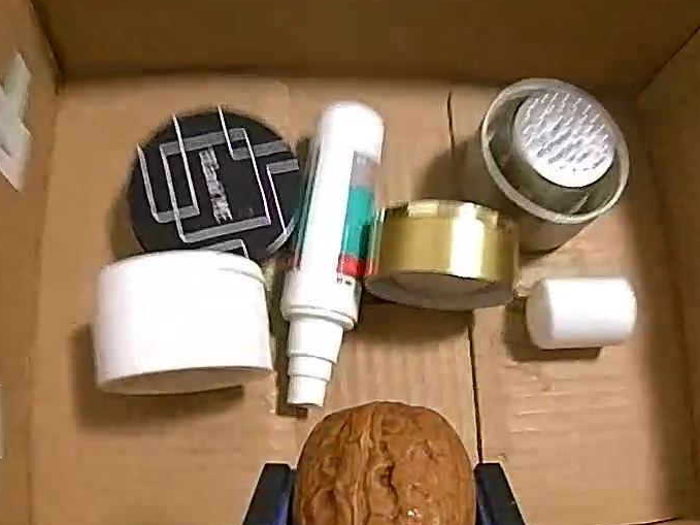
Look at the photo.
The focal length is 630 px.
<question>width of the white tube at [341, 207] in cm?</question>
<answer>3.0 centimeters</answer>
<question>Longest visible extent of the white tube at [341, 207] in cm?</question>
<answer>13.2 centimeters</answer>
<question>how far away is the cardboard box from the camera in this shot
In cm, please.</question>
<answer>25.4 centimeters</answer>
<question>Tell me how far into the scene the white tube at [341, 207] sits, measured from the camera. In cm, please.</question>
<answer>25.8 centimeters</answer>
